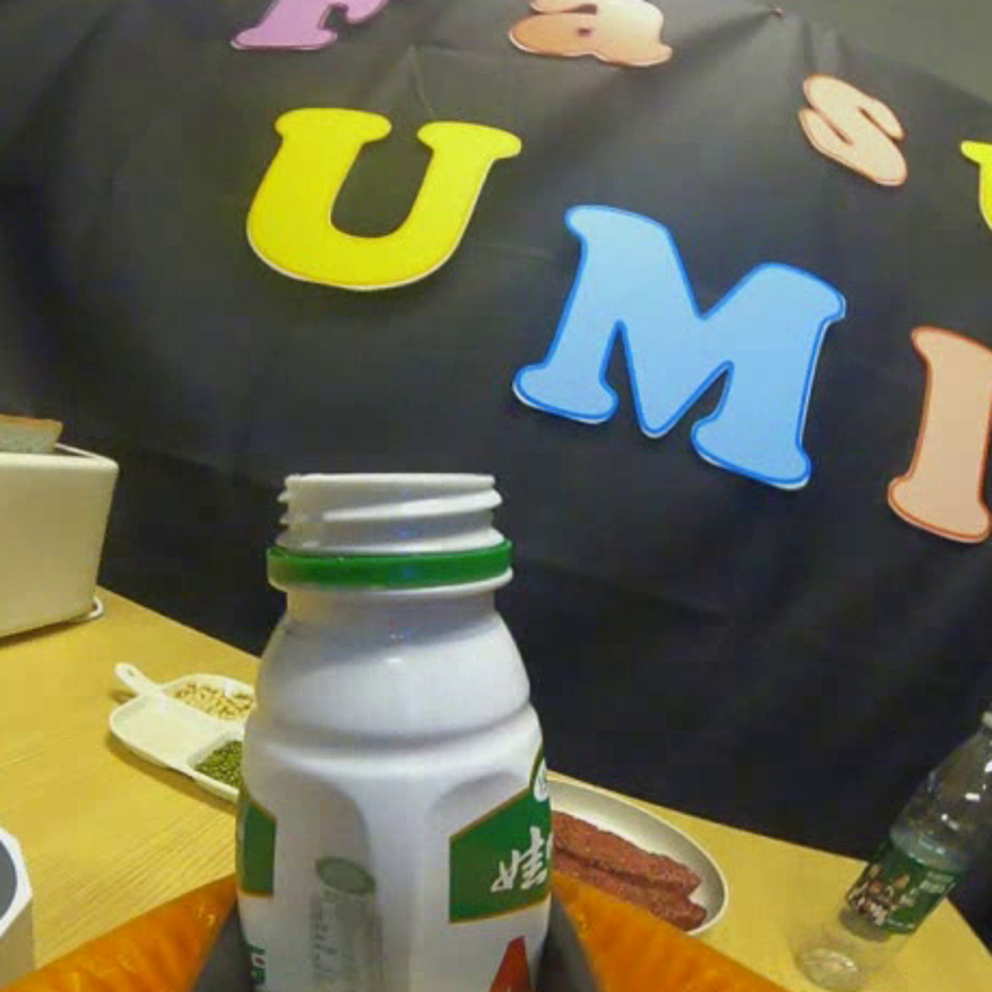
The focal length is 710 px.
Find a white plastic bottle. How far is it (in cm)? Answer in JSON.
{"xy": [394, 820], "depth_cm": 9.7}
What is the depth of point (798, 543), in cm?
70.9
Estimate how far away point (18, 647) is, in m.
0.525
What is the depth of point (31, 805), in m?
0.334
